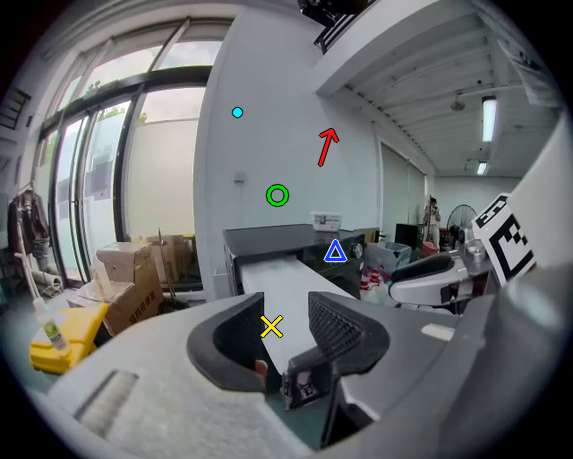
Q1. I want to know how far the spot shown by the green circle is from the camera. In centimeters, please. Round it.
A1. 118 cm.

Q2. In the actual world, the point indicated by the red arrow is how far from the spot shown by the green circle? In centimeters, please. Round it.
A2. 105 cm.

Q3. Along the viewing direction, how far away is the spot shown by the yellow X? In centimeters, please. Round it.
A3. 16 cm.

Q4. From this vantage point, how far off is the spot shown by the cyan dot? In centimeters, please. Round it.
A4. 93 cm.

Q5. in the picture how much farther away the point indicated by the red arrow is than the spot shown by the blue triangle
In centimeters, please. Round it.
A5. 86 cm.

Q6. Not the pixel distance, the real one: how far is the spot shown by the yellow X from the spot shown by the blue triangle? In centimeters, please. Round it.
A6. 37 cm.

